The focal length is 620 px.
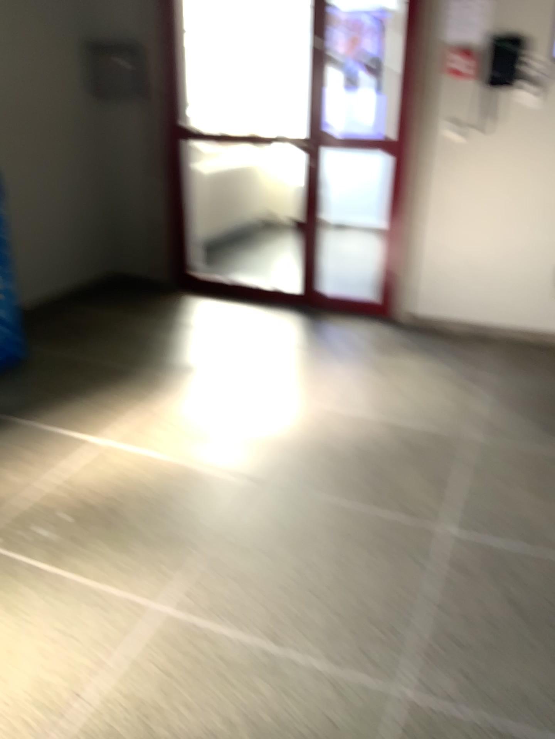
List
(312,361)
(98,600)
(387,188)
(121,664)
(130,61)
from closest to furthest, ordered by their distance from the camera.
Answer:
(121,664) → (98,600) → (312,361) → (387,188) → (130,61)

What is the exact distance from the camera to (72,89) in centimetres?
401

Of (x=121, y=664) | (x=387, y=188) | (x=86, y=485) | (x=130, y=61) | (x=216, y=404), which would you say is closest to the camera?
(x=121, y=664)

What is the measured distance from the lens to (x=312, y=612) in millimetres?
1761

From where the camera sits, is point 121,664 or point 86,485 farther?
point 86,485

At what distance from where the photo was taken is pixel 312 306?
13.9 ft

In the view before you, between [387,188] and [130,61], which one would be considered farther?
[130,61]

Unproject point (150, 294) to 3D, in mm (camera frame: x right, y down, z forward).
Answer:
(-923, -525, 4469)

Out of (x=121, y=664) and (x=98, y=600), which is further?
(x=98, y=600)

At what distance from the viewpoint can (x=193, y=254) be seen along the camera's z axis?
4.72 metres

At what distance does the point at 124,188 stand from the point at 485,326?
2.70 meters

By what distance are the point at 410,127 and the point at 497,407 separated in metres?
1.70

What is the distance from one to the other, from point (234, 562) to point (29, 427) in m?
1.26

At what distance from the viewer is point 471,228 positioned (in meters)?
3.62

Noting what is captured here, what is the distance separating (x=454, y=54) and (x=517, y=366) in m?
1.72

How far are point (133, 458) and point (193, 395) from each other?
604 mm

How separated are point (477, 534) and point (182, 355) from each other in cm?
195

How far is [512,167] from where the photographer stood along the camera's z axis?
3.42 metres

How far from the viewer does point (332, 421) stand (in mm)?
2801

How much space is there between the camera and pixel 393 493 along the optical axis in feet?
7.54

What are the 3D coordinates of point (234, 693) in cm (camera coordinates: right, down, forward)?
(-11, 80, 152)

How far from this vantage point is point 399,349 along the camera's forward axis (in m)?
3.62

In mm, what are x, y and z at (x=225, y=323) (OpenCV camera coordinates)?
(-341, -282, 3979)
